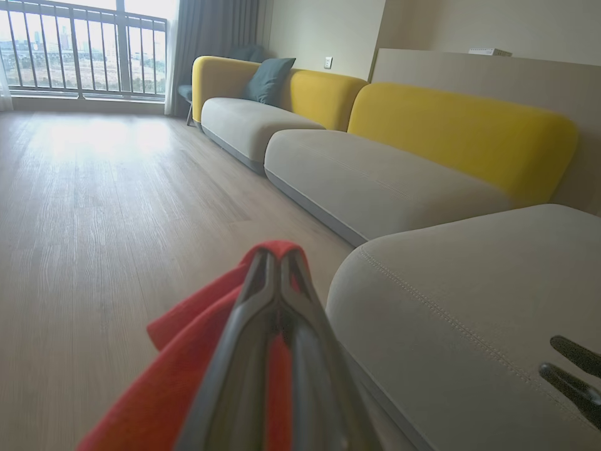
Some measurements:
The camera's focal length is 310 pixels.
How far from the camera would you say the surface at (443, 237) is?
0.709 meters from the camera.
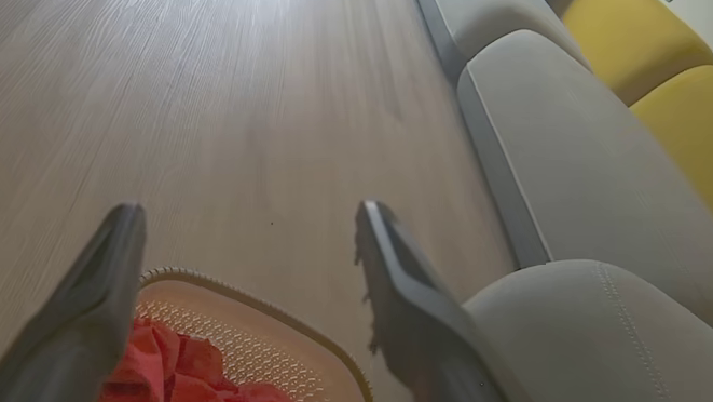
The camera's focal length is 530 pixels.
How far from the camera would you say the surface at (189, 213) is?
0.748 meters from the camera.
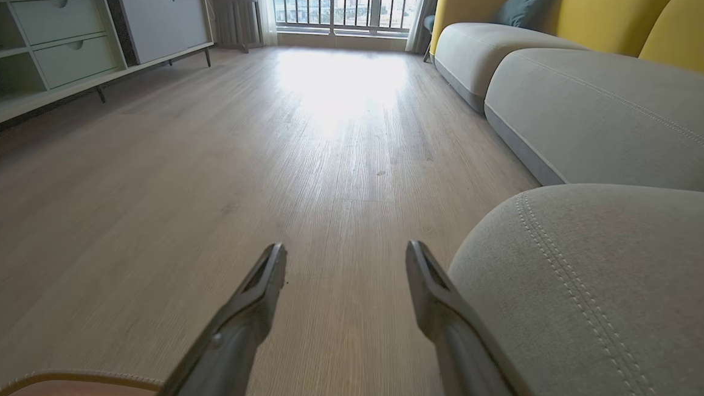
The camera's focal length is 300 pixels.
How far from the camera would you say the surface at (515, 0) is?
2.045 meters from the camera.
